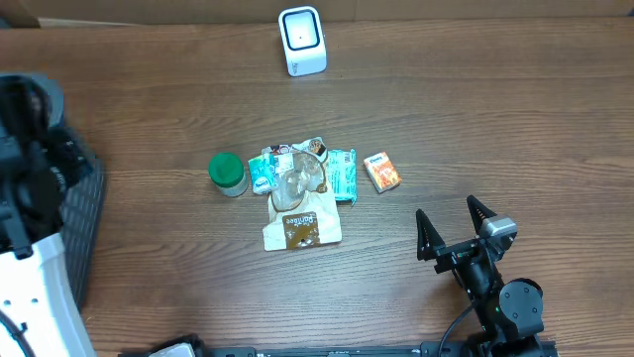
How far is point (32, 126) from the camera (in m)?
0.403
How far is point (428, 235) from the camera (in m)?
0.695
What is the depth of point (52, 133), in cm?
50.4
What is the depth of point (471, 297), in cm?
68.4
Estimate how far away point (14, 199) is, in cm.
33.1
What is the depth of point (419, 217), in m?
0.733
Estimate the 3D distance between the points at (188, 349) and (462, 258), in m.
0.426
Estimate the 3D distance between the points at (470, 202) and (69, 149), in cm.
60.1
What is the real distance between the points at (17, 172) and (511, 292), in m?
0.566
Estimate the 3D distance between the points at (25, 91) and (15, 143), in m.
0.054
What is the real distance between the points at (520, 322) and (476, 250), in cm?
13.0
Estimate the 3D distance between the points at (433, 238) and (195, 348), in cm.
39.9
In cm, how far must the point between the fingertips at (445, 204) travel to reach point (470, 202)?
4.7
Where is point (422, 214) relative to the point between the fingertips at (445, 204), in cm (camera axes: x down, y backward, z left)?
1.4, 2.6, 4.4
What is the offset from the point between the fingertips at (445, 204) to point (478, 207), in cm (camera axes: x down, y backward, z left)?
0.4, 0.7, -5.3
